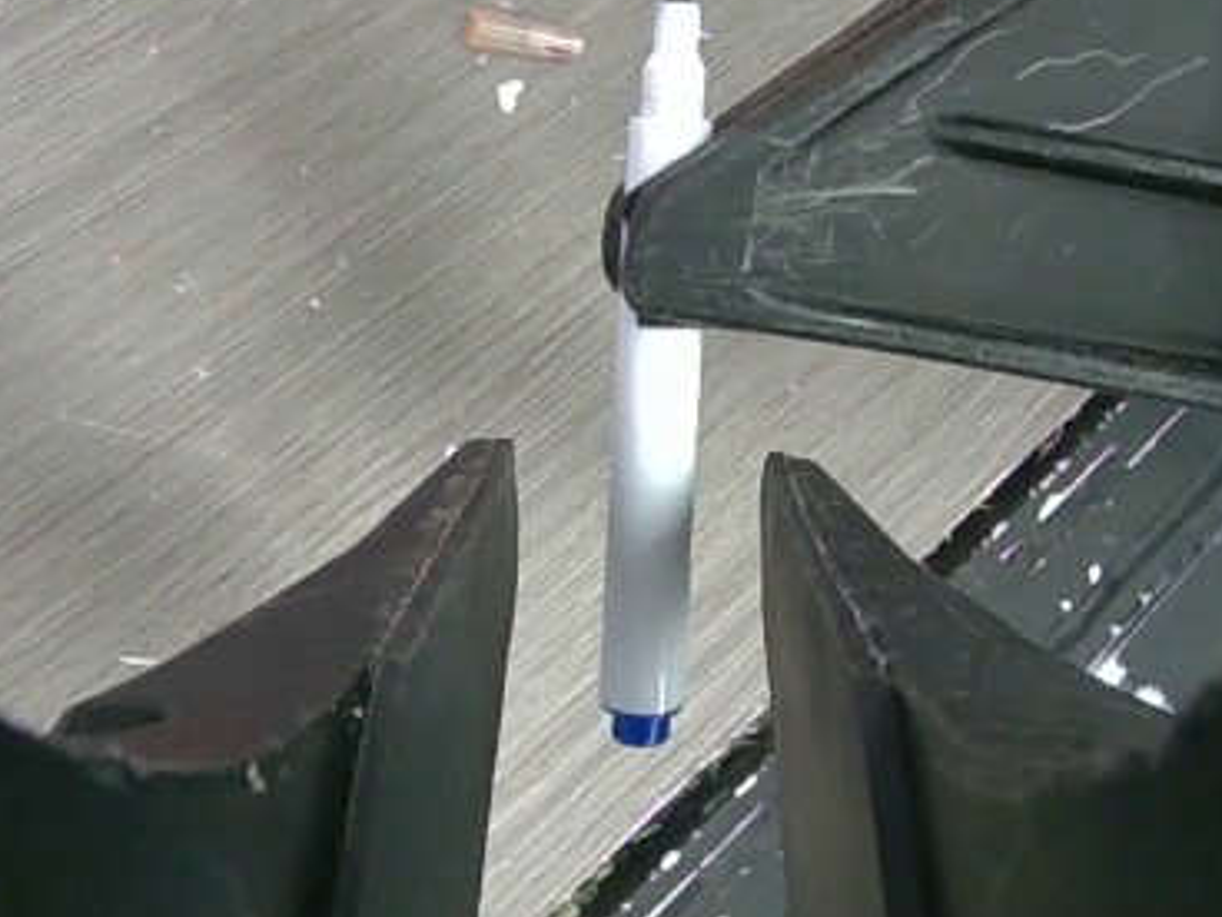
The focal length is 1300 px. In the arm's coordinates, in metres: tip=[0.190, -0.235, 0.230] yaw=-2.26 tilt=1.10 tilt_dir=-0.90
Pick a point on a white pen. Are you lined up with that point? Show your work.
White pen: pixel (655, 360)
Going straight down, the gripper lands at: (632, 471)
Offset right in the picture: about -0.002 m
Offset up in the picture: about 0.012 m
Picture right, in the arm's axes = (cos(yaw), sin(yaw)) = (cos(-2.26), sin(-2.26)) = (-0.636, -0.772)
Picture up, in the arm's axes = (-sin(yaw), cos(yaw)) = (0.772, -0.636)
Move = offset right * picture right + offset up * picture up = -0.002 * (-0.636, -0.772) + 0.012 * (0.772, -0.636) = (0.011, -0.006) m
Target = tip + move = (0.190, -0.235) + (0.011, -0.006) = (0.201, -0.241) m
Distance to move = sqrt(0.011^2 + (-0.006)^2) = 0.013 m
Lined up (within 0.02 m)? 0.013 < 0.02, so yes
